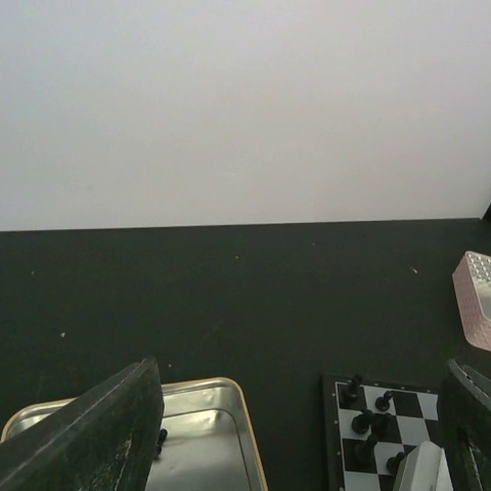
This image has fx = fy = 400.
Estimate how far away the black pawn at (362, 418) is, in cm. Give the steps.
Real size ≈ 2.4 cm
Opposite edges: (356, 431), (367, 409)
Apparent size = √((367 - 356)² + (431 - 409)²) = 25 px
Distance from the camera = focal length × real size / apparent size = 400 × 2.4 / 25 = 38.4 cm
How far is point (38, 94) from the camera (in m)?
0.481
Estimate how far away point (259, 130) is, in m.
0.612
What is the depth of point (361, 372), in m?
0.476
